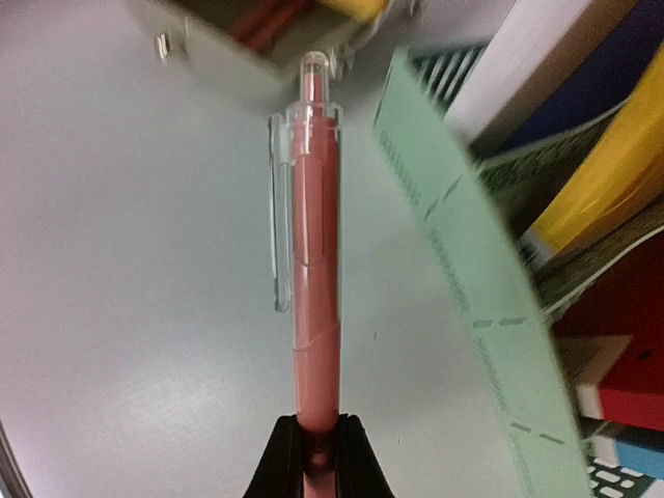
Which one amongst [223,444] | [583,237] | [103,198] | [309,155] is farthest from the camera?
[103,198]

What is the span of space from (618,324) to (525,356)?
0.235 ft

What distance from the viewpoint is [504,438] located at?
221mm

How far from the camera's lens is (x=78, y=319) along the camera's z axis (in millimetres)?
225

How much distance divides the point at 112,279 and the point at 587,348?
32.6cm

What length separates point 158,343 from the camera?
22.6 cm

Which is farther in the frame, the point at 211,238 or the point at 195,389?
the point at 211,238

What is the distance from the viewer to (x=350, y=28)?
18.4 cm

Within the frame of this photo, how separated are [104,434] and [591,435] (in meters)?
0.322

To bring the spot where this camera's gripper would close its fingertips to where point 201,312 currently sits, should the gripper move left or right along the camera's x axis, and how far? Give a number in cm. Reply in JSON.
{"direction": "left", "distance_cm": 8.4}

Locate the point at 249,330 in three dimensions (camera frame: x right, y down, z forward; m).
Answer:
(-0.051, 0.054, 0.233)

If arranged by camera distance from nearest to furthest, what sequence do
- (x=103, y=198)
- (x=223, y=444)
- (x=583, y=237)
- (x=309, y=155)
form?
1. (x=309, y=155)
2. (x=583, y=237)
3. (x=223, y=444)
4. (x=103, y=198)

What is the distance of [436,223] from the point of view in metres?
0.221

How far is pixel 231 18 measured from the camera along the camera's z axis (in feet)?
0.958

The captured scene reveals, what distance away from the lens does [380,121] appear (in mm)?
240

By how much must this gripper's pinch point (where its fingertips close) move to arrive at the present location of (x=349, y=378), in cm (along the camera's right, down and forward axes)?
(1.7, 3.4, 13.6)

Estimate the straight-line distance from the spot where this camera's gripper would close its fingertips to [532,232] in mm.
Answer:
132

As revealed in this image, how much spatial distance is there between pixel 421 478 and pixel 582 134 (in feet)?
0.862

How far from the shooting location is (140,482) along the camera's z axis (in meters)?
0.199

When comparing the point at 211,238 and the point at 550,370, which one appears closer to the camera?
the point at 550,370

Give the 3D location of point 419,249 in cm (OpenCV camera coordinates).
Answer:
(6.9, 0.0, 25.4)

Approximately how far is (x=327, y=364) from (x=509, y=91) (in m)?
0.137

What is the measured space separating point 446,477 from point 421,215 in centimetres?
19.4

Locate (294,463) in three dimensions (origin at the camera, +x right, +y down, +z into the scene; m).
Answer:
(-0.007, 0.048, 0.070)

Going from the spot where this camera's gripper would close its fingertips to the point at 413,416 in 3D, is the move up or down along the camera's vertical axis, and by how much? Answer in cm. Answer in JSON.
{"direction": "down", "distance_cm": 6.4}

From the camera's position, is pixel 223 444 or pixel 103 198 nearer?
pixel 223 444

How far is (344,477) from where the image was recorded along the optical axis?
66 mm
